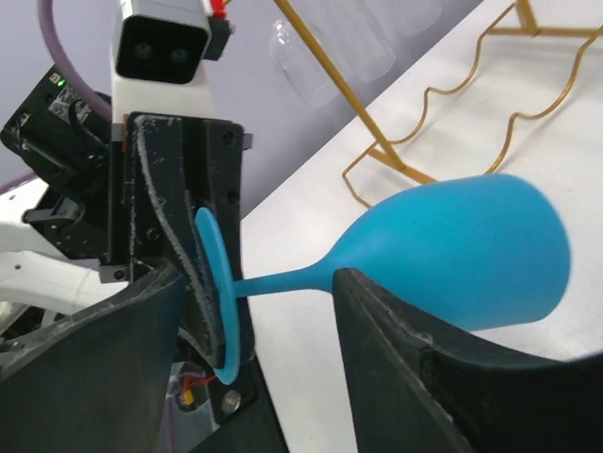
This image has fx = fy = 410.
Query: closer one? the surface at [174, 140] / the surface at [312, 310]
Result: The surface at [174, 140].
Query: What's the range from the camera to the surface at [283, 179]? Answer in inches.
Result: 32.0 in.
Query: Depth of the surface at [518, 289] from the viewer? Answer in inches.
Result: 7.6 in.
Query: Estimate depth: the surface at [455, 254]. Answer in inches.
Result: 7.2 in.
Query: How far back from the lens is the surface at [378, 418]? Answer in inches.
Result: 4.0 in.
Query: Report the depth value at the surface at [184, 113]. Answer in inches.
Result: 8.5 in.
